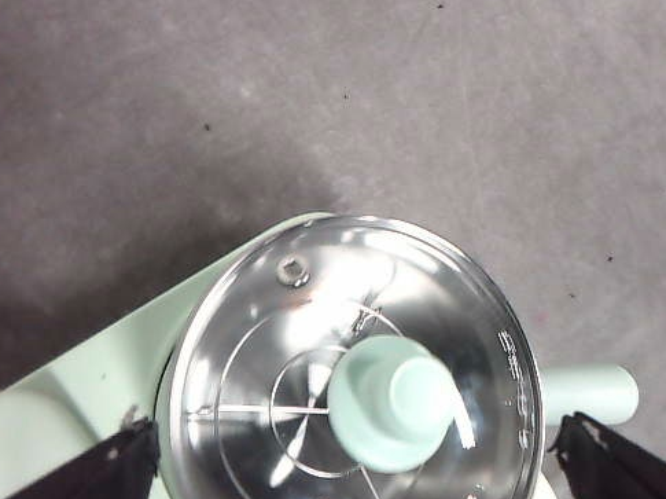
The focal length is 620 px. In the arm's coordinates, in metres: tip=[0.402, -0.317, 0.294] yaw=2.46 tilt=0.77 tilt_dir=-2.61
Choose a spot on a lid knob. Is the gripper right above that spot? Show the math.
Lid knob: pixel (393, 395)
Going straight down, the gripper lands at: (253, 476)
Gap right in the image ≈ 0.035 m
Gap up in the image ≈ 0.022 m
Image right, in the arm's axes = (cos(yaw), sin(yaw)) = (cos(2.46), sin(2.46)) = (-0.777, 0.630)
Image up, in the arm's axes = (-sin(yaw), cos(yaw)) = (-0.630, -0.777)
Move = gap right × image right + gap up × image up = 0.035 × (-0.777, 0.630) + 0.022 × (-0.630, -0.777) = (-0.041, 0.005) m
Target = tip + move = (0.402, -0.317) + (-0.041, 0.005) = (0.361, -0.312) m
Distance to move = √((-0.041)² + 0.005²) = 0.041 m
Lined up (within 0.02 m)? 0.041 ≥ 0.02, so no
